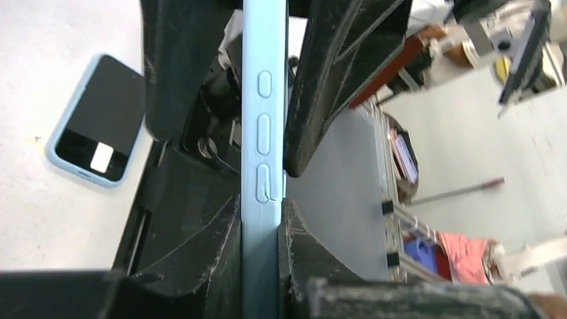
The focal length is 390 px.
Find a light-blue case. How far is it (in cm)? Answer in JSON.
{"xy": [265, 8], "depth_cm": 11.2}
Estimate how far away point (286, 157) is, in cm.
12.1
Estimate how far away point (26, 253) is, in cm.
31.8
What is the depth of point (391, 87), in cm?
160.7
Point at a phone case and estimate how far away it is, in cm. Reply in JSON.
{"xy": [51, 144], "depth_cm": 36.0}
